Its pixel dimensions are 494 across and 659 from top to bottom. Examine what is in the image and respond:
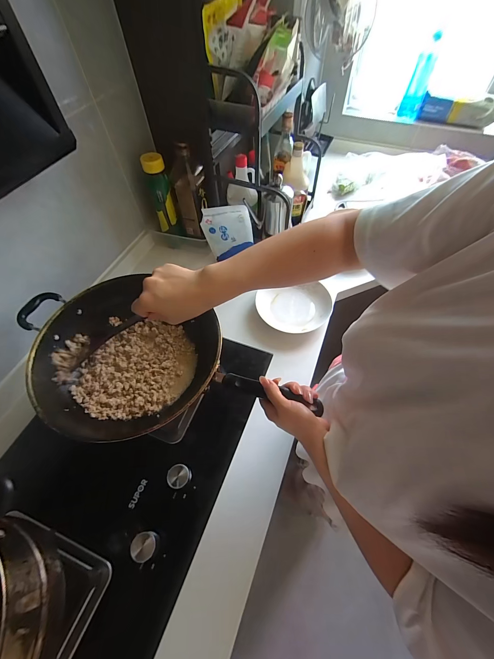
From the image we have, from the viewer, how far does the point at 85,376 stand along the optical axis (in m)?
0.521

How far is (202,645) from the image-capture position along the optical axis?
0.441 m

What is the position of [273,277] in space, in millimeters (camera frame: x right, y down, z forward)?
(36, -69, 358)

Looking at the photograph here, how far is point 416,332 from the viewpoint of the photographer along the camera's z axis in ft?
0.834

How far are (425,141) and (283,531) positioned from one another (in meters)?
1.652

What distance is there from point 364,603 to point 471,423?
133.5 cm

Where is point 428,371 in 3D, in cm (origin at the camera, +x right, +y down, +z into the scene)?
(16.2, 3.8, 23.3)

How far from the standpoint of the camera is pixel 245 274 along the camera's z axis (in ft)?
1.137

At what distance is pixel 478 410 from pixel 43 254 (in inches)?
29.15

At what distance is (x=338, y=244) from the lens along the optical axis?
341mm

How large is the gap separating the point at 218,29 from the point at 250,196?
0.309 meters

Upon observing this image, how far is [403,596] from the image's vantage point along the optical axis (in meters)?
0.269

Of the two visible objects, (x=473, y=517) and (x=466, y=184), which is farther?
(x=466, y=184)

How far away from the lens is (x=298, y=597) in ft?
3.306

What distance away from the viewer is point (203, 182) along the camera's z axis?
0.745 meters

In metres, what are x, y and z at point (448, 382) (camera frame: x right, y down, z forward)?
(0.166, 0.043, 0.214)

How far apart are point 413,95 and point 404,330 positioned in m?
1.241

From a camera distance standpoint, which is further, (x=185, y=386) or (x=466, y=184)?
(x=185, y=386)

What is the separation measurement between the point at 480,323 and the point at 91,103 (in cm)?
78.7

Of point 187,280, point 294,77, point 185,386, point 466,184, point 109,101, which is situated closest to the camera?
point 466,184

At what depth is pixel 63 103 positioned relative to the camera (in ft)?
1.872

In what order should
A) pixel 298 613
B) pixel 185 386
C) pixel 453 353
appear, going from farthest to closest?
pixel 298 613 → pixel 185 386 → pixel 453 353

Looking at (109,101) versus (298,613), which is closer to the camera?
(109,101)
